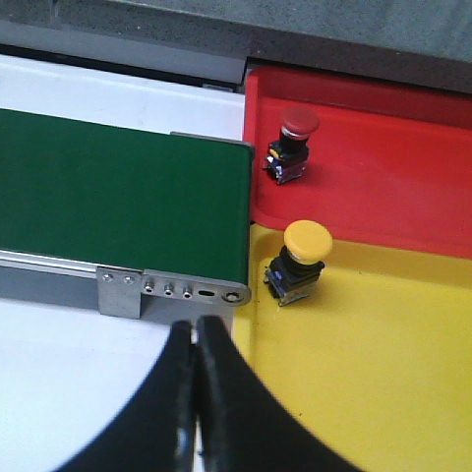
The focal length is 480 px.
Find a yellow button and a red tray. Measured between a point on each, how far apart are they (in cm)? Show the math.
Yellow button: pixel (307, 238), depth: about 37.4 cm
Red tray: pixel (409, 169), depth: about 54.8 cm
Difference across the image: about 17.1 cm
Depth difference = 54.8 - 37.4 = 17.4 cm
Straight-line distance = sqrt(difference across the image^2 + depth difference^2) = sqrt(17.1^2 + 17.4^2) = 24.4 cm
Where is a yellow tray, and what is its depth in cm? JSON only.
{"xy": [389, 363], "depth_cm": 39.7}
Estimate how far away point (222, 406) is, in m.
0.076
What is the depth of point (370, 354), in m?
0.401
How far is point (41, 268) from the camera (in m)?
0.356
